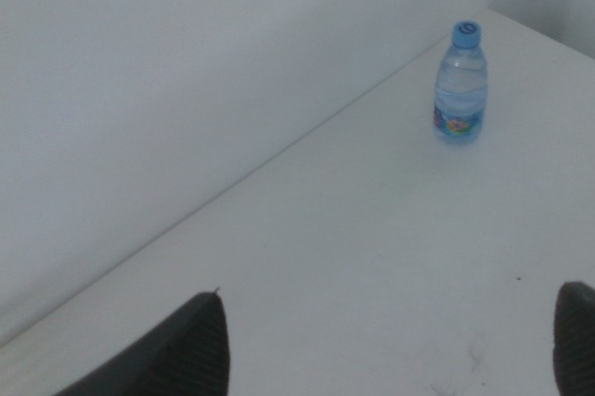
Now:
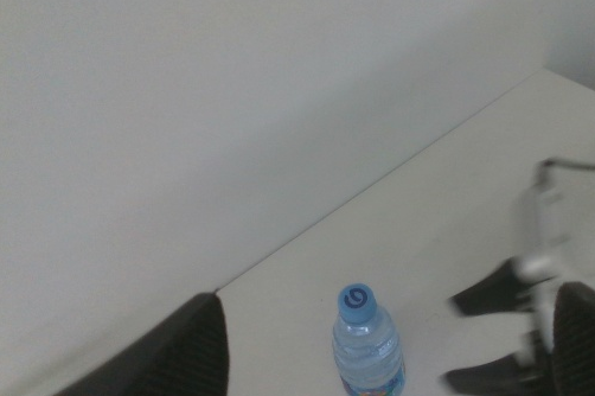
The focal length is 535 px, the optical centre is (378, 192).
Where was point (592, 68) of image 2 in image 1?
[536, 10]
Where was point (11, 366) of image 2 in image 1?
out of view
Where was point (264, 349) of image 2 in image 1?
hidden
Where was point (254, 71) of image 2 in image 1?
[180, 4]
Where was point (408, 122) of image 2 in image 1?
[350, 64]
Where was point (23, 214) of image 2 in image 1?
out of view
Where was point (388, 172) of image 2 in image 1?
[331, 116]
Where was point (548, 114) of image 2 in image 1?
[491, 56]
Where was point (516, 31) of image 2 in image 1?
out of view
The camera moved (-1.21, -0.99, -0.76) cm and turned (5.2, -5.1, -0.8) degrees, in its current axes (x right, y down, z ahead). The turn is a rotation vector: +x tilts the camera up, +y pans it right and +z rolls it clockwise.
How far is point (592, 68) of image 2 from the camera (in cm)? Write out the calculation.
Same point in image 1: (536, 10)
Lens distortion: small
With the camera's turn undone = (536, 10) rotated by (-5.2, 5.1, 0.8) degrees = (587, 61)
Parallax in y = 61 - 68 = -7 px, too small to triangulate
Estimated depth ≈ 102.4 cm
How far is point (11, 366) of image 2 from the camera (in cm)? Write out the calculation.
Same point in image 1: out of view, so can't triangulate
Estimated depth ≈ 55.1 cm
